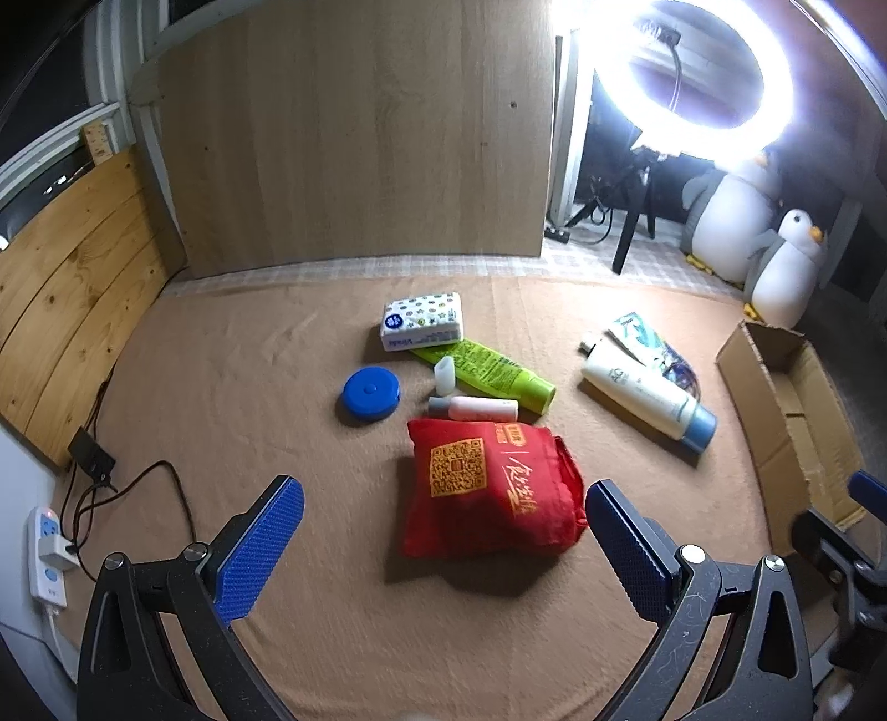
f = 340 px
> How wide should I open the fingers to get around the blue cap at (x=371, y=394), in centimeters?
5.0 centimeters.
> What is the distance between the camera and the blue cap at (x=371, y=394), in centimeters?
28.7 centimeters.
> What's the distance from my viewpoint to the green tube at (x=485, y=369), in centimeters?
30.4 centimeters.
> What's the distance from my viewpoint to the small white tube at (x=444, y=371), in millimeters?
286 millimeters.
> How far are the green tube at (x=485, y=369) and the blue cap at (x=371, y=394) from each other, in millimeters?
103 millimeters.
